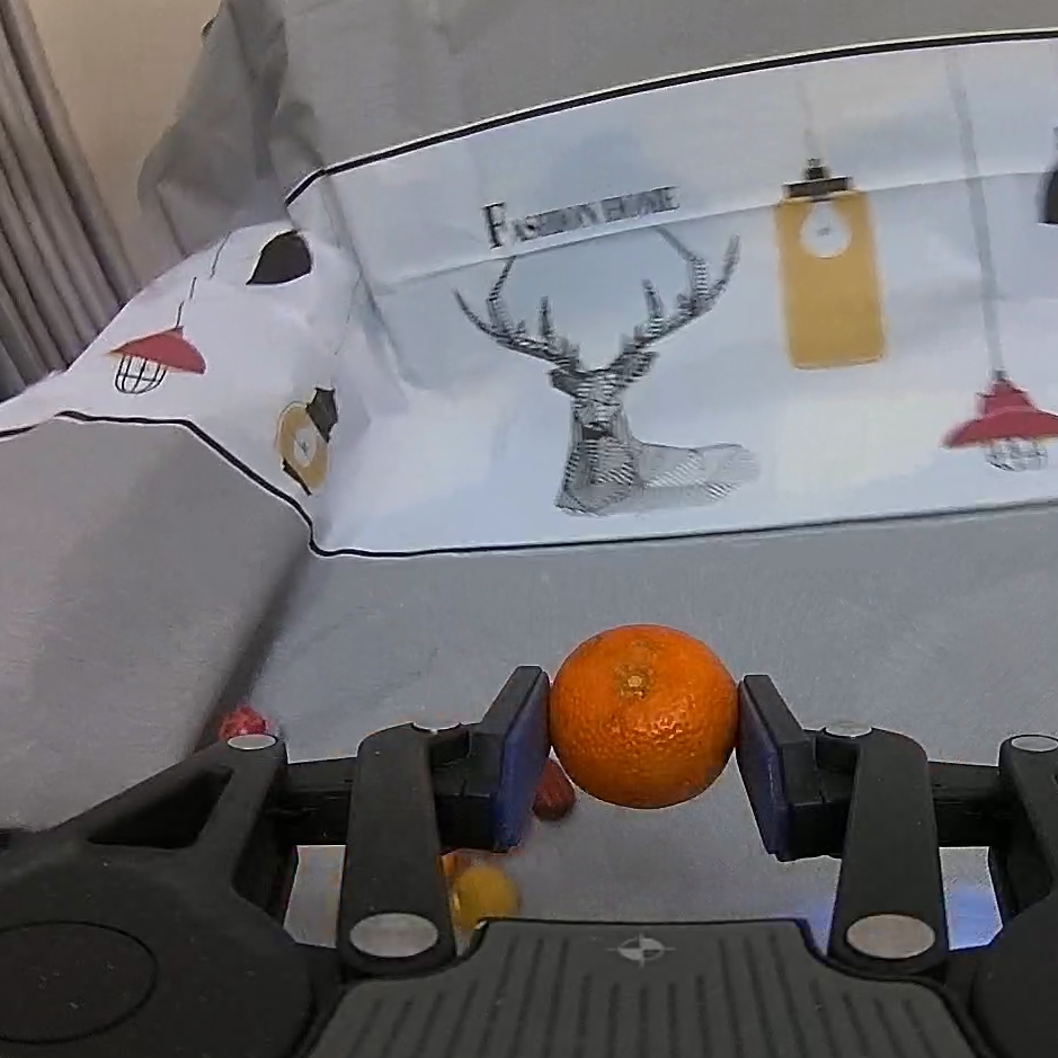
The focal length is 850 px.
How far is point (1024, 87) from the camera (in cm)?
43.9
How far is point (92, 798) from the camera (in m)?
0.32
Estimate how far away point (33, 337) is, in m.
0.76
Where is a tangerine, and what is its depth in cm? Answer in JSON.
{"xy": [641, 696], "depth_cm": 12.6}
